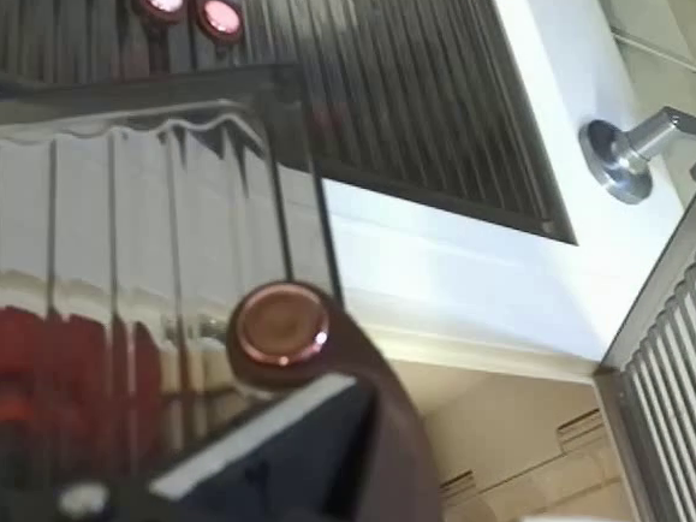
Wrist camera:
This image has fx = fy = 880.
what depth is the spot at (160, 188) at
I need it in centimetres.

About 28.1cm.

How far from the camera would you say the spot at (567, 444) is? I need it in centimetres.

About 44.7cm.

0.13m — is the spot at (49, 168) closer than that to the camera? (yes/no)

No.

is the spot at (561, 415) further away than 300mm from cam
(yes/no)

Yes.

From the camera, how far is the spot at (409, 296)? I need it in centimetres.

About 32.8cm.

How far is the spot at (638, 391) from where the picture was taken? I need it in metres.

About 0.363m.

